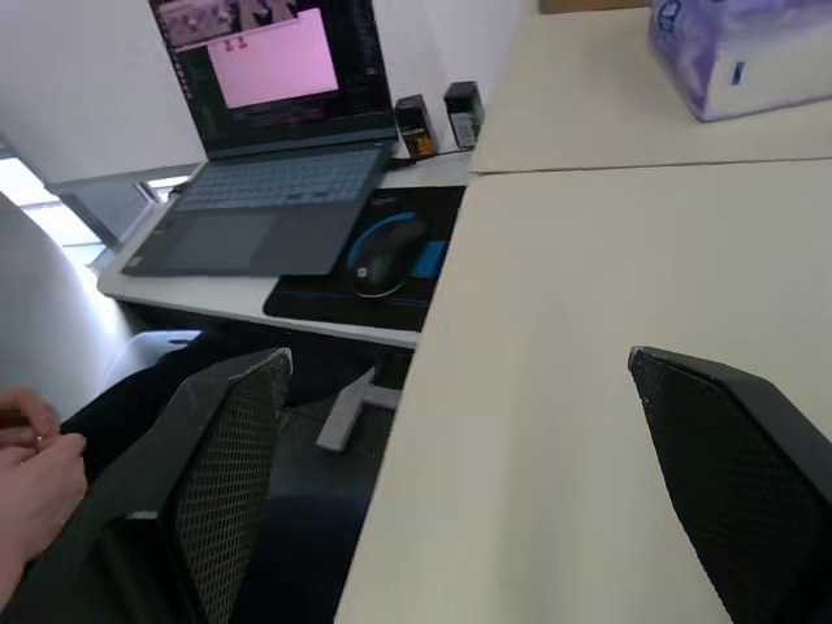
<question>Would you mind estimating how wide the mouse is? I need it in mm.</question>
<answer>Approx. 59 millimetres</answer>
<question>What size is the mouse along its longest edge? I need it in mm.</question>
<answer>Approx. 92 millimetres</answer>
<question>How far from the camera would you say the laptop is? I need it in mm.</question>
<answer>Approx. 685 millimetres</answer>
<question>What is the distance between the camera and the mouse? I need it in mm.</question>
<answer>Approx. 504 millimetres</answer>
